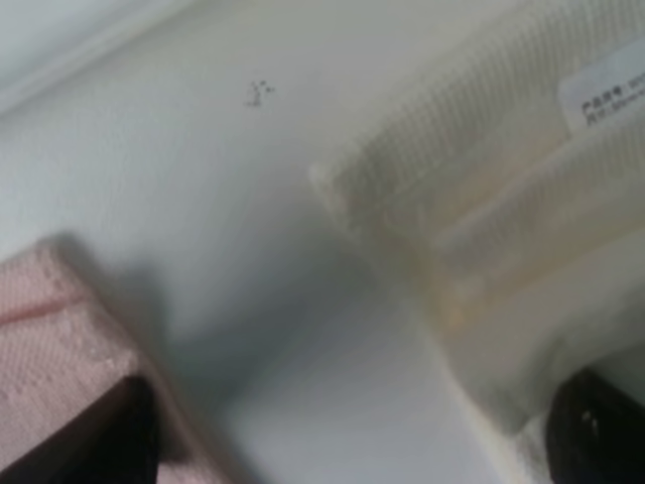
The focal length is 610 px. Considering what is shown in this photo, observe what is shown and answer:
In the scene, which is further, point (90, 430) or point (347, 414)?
point (347, 414)

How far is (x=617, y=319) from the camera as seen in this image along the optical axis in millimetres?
110

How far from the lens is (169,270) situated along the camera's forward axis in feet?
0.348

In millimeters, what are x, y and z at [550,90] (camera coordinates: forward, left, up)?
(98, -36, 24)

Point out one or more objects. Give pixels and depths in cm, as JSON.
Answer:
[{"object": "white label", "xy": [605, 90], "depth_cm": 9.9}]

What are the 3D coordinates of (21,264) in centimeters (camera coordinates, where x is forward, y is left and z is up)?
(10.4, 5.0, -0.4)

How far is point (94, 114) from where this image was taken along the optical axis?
0.316 ft

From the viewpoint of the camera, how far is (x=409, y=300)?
11.0 centimetres

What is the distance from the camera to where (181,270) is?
0.106 metres

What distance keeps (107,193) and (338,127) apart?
0.039 meters

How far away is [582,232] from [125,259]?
0.079 meters

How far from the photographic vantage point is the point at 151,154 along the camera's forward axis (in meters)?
0.099

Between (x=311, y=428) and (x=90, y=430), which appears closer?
(x=90, y=430)

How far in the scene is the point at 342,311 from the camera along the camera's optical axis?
111 millimetres

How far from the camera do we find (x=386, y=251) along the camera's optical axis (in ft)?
0.350
